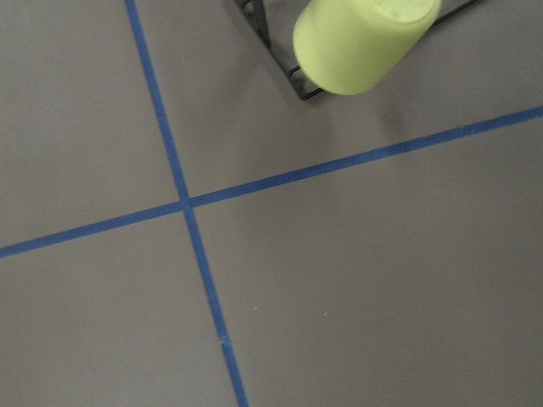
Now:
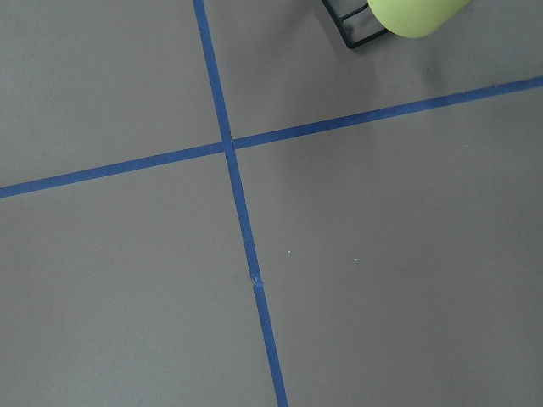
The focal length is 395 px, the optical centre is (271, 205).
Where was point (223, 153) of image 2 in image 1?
[181, 212]
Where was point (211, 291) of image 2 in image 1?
[178, 352]
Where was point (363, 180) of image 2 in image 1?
[326, 232]
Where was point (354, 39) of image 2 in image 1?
[306, 90]
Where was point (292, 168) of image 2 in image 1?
[252, 224]
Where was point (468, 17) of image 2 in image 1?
[426, 57]
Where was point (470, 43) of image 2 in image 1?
[429, 84]
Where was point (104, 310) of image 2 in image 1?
[75, 374]
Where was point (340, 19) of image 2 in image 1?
[290, 71]
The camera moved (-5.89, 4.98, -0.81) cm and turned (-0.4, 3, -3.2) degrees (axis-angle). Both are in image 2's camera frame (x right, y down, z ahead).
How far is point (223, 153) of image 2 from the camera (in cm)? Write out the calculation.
Match in image 1: (181, 212)
Lens distortion: small
With the camera's turn undone = (181, 212) rotated by (0.4, -3, 3.2) degrees = (159, 204)
Shift in x = 159 - 223 = -64 px
Pixels from centre = 159 - 271 = -112 px
Depth = (focal length * move right - pixels from centre * move ahead) / shift = (395 * (-5.89) - (-112) * (-0.81)) / (-64) = (-2326.55 - 90.72) / (-64) = -2417.27 / (-64) = 37.8 cm
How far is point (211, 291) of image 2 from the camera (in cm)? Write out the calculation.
Match in image 1: (178, 352)
Lens distortion: small
With the camera's turn undone = (178, 352) rotated by (0.4, -3, 3.2) degrees = (148, 345)
Shift in x = 148 - 211 = -63 px
Pixels from centre = 148 - 271 = -123 px
Depth = (focal length * move right - pixels from centre * move ahead) / shift = (395 * (-5.89) - (-123) * (-0.81)) / (-63) = (-2326.55 - 99.63) / (-63) = -2426.18 / (-63) = 38.5 cm
